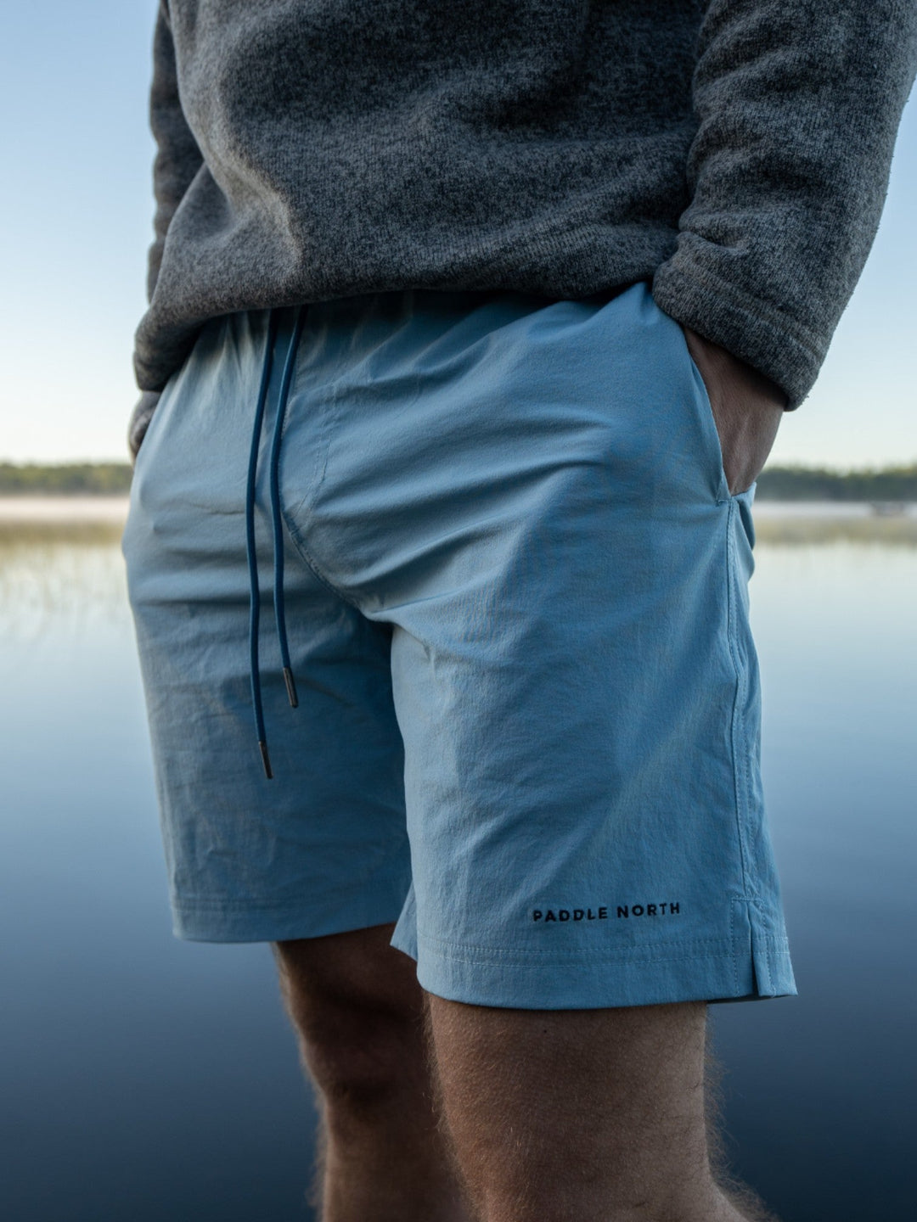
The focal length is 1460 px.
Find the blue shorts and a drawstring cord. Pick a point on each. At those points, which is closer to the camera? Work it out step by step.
Blue shorts: pixel (461, 649), depth ≈ 84.5 cm
Drawstring cord: pixel (275, 528), depth ≈ 96.0 cm
Compare the depths: 84.5 < 96.0
Answer: blue shorts
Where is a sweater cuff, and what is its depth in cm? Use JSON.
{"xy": [741, 325], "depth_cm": 83.1}
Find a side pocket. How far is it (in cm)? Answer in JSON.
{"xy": [708, 425], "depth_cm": 83.4}
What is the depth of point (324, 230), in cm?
91.6
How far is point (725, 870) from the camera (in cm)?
83.6
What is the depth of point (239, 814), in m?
1.094
